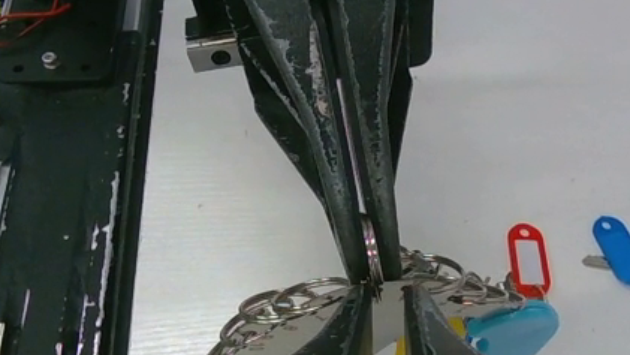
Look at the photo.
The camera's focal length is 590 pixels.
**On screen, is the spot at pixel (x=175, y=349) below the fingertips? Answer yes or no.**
Yes.

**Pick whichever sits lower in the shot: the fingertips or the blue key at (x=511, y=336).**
The blue key at (x=511, y=336).

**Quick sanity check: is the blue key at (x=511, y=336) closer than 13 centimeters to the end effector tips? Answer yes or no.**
Yes.

